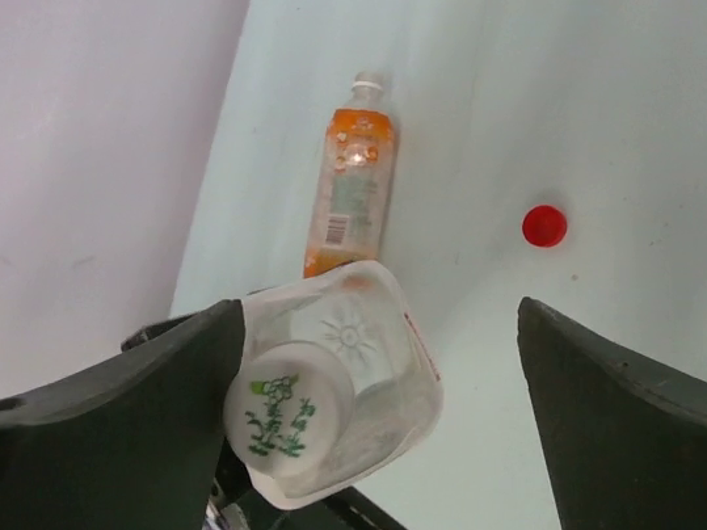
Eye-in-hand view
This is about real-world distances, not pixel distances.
The direct distance between the point at x=57, y=484 and the point at x=83, y=315 works out to 78 cm.
The camera sees the point at x=269, y=232 at a depth of 65 cm.
Comparing the point at x=417, y=517 and the point at x=613, y=210, the smaller distance from the camera belongs to the point at x=613, y=210.
